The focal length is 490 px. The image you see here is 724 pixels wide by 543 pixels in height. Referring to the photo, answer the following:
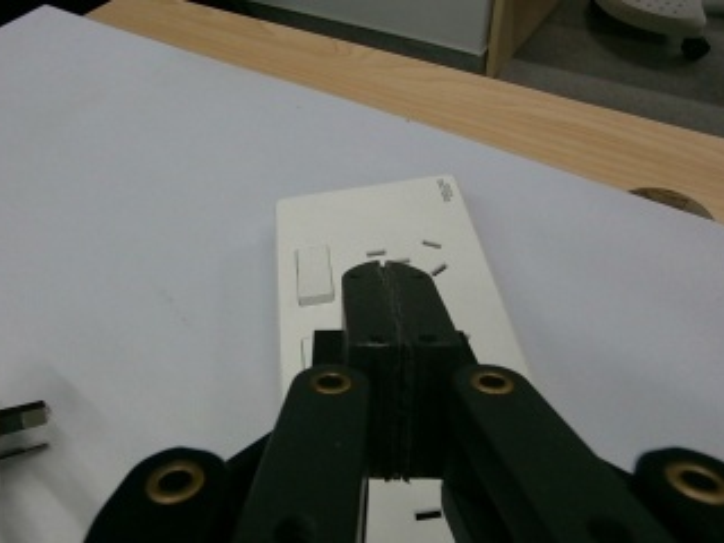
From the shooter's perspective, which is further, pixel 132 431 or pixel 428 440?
pixel 132 431

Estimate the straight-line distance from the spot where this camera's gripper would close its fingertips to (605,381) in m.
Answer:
0.122

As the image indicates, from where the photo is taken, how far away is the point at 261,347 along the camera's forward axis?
20.8cm

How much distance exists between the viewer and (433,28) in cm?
136.7

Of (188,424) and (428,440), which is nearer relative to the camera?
(428,440)

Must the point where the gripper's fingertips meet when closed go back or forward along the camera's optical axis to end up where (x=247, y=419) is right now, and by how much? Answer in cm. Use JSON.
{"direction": "forward", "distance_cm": 7.6}

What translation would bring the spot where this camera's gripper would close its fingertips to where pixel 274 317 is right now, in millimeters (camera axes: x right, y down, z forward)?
(-43, 14, 104)

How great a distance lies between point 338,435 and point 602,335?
173 mm

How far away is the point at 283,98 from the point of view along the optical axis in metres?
0.324

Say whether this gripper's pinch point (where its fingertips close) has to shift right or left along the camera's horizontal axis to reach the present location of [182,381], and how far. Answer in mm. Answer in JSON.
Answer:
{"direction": "left", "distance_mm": 78}

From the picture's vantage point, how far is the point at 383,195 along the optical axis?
22.5cm

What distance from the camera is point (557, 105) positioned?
1.089 feet

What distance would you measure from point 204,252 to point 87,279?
60mm

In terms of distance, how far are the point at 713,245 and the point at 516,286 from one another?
0.299ft

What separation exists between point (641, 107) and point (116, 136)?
4.380 ft

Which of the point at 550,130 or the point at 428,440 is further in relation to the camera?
the point at 550,130

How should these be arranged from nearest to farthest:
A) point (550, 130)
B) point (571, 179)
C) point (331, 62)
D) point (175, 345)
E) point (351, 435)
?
point (351, 435)
point (175, 345)
point (571, 179)
point (550, 130)
point (331, 62)

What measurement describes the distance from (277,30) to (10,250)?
0.949ft

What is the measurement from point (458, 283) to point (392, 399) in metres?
0.119

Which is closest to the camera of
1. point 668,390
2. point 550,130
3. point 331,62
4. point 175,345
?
point 668,390

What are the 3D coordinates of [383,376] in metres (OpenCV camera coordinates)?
(0.003, 0.016, 0.077)

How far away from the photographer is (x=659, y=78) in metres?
1.347

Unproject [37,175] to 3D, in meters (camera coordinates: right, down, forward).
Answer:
(-0.201, -0.060, 0.294)

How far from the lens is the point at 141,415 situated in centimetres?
19.2

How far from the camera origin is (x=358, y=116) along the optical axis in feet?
0.999

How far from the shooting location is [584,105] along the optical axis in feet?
1.083

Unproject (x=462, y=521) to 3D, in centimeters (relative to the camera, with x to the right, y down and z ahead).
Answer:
(1.4, 3.6, 7.1)
